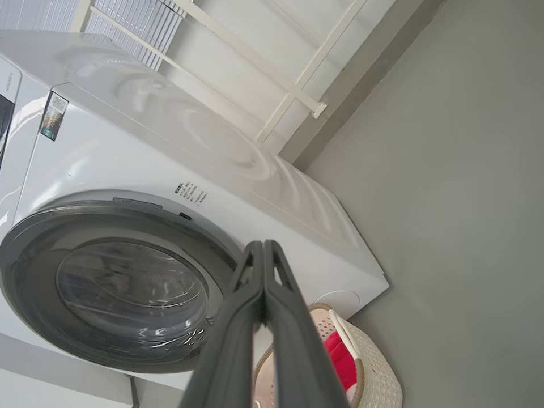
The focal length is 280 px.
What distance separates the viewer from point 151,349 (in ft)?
1.93

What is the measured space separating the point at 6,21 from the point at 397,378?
1682mm

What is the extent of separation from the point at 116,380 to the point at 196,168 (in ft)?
5.55

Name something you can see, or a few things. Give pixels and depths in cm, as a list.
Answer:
- door (118, 283): 53.8 cm

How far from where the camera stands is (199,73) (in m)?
1.12

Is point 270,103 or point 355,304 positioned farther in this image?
point 270,103

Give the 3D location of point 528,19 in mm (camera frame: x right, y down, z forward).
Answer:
(590, -424, 633)

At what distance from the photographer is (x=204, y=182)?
42.0cm

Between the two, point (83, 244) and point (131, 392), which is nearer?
point (83, 244)

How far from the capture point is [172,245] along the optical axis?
43.4cm

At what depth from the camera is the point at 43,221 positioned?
14.96 inches

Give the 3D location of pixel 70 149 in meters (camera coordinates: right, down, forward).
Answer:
(-0.292, -0.079, 0.373)

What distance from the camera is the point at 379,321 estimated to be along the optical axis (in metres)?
0.58

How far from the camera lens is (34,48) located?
0.39 m

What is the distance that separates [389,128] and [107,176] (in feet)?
2.66

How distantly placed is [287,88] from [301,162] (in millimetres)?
307

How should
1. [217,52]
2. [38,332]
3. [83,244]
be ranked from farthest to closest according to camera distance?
[217,52] → [38,332] → [83,244]

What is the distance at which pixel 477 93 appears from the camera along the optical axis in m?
0.66
